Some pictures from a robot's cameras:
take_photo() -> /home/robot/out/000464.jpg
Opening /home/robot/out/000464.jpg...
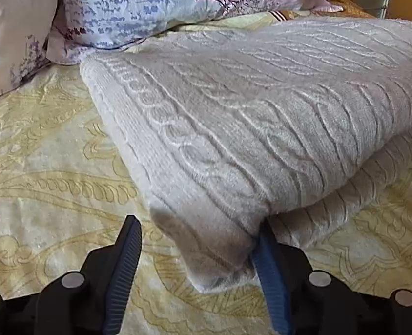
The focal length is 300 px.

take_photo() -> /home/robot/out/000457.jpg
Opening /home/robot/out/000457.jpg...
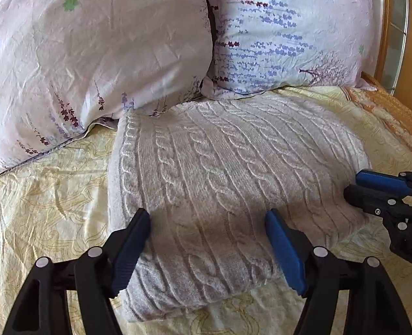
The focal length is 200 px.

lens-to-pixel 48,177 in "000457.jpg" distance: 22.1 cm
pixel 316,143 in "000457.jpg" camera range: 15.1 cm
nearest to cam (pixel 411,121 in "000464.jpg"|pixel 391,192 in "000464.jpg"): pixel 411,121 in "000464.jpg"
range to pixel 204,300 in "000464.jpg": 13.7 cm
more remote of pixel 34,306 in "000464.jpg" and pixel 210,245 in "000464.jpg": pixel 210,245 in "000464.jpg"
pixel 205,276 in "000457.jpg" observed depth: 9.3 cm
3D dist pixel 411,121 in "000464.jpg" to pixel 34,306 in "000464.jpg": 18.7 cm
